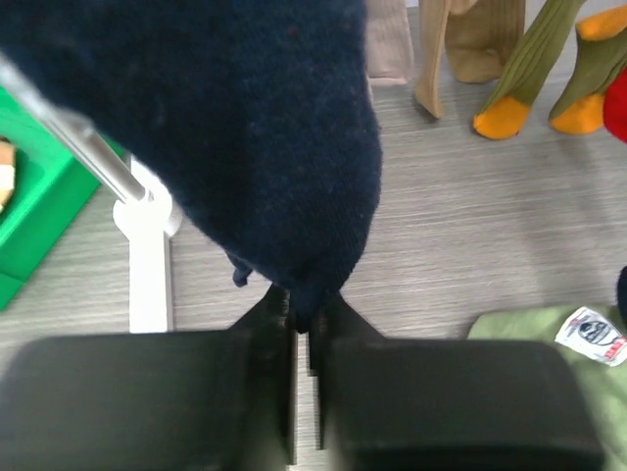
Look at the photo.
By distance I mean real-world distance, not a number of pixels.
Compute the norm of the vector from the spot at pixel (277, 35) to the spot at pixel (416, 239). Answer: 31.2 cm
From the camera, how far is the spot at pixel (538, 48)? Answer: 31.5 cm
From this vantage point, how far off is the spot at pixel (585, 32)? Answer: 26.8 cm
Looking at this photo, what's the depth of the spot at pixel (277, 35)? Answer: 5.5 cm
